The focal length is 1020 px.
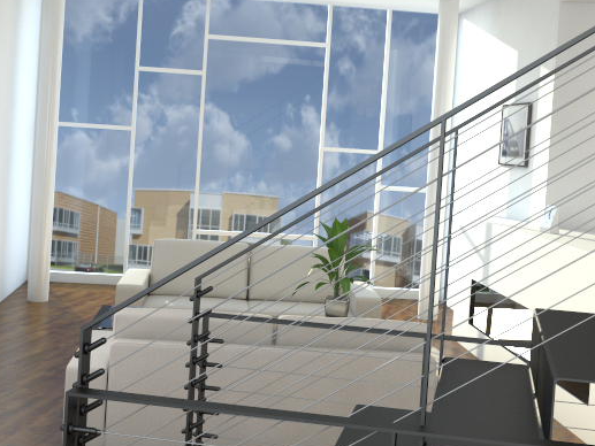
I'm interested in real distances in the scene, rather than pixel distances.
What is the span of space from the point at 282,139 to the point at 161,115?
3.32ft

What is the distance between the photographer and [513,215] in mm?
6741

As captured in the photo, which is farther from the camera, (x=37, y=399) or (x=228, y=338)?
(x=37, y=399)

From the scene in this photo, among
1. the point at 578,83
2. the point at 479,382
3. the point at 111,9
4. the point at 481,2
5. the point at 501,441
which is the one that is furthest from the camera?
the point at 111,9

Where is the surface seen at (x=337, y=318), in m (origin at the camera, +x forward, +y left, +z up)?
(4.10, -0.16, -0.38)

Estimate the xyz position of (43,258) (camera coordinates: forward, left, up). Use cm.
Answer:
(729, 181, -25)

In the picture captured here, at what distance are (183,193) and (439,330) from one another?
97.7 inches

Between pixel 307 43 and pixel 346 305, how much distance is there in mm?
3546

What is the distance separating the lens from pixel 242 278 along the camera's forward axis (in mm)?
6653

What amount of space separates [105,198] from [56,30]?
65.0 inches

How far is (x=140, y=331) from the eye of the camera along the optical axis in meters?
4.03

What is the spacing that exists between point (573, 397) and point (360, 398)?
1.26 metres

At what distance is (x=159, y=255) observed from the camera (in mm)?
6659

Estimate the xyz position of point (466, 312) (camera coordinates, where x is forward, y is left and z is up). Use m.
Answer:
(6.63, -1.09, -0.57)

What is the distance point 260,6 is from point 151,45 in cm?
95

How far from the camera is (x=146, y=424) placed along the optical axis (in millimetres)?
3981

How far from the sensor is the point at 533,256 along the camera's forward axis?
5398mm

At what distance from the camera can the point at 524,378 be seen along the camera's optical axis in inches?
109

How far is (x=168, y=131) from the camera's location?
8345mm

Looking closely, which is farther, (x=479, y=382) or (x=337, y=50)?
(x=337, y=50)

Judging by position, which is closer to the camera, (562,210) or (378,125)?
(562,210)

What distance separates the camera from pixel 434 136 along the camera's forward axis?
751cm

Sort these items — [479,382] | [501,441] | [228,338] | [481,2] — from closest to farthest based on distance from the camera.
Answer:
[501,441] → [479,382] → [228,338] → [481,2]
